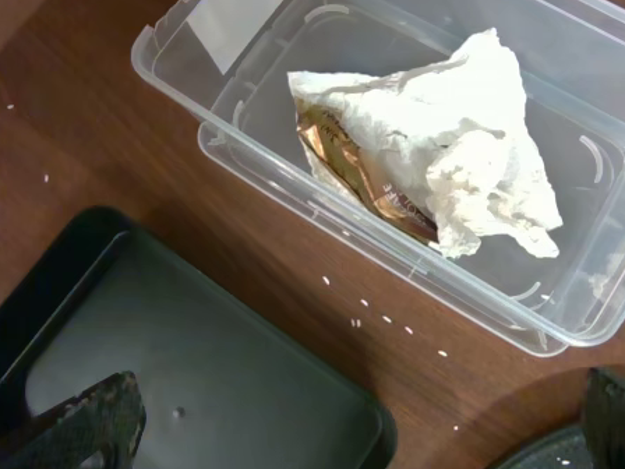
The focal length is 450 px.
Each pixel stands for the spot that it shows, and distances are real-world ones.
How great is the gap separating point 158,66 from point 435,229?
21.0cm

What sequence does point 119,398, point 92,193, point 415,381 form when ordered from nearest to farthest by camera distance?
point 119,398 → point 415,381 → point 92,193

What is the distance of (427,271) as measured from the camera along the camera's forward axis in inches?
12.81

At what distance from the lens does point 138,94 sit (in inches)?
16.09

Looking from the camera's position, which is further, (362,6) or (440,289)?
(362,6)

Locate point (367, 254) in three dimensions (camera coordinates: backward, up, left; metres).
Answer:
(-0.340, -0.015, -0.042)

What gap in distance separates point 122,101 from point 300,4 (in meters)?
0.175

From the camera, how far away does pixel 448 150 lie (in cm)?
32.1

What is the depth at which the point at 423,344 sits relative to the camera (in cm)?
32.0

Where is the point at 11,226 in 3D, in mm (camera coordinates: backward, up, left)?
(-397, 6, 243)

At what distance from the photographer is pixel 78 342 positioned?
14.26 inches

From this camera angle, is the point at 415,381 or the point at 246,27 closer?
the point at 415,381

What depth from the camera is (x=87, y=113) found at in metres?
0.412

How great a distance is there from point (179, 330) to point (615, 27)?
1.162 feet

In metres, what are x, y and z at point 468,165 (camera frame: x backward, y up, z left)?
(-0.313, 0.049, -0.111)

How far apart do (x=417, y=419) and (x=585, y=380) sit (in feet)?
0.396

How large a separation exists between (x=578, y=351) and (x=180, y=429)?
11.36 inches

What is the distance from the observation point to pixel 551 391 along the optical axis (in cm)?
29.8

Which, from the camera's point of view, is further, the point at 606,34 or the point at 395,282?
the point at 395,282

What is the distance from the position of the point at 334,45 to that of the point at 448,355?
0.271 meters

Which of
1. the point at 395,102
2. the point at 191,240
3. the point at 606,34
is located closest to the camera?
the point at 606,34

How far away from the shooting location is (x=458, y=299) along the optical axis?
1.054 feet

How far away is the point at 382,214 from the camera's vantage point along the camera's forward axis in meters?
0.306
